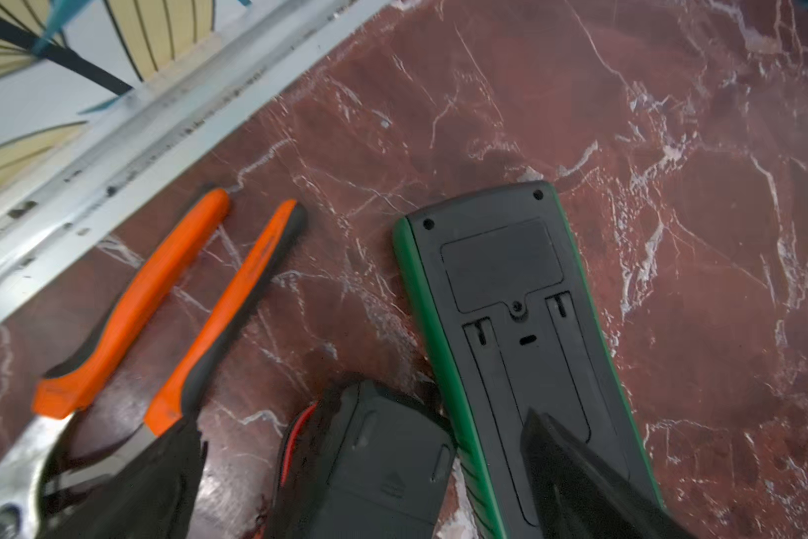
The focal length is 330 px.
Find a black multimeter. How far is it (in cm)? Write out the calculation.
Position in the image: (368, 458)
Edges: (280, 449), (445, 494)
Apparent span = √((445 − 280)² + (494 − 449)²) = 171 px
Real span ≈ 7.4 cm
Depth = focal length × real span ÷ apparent span = 330 × 7.4 ÷ 171 = 14.3 cm
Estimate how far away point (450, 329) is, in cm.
15.2
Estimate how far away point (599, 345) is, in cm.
15.8
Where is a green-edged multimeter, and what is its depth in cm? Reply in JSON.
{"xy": [507, 328], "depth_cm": 15.5}
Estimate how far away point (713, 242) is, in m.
0.22
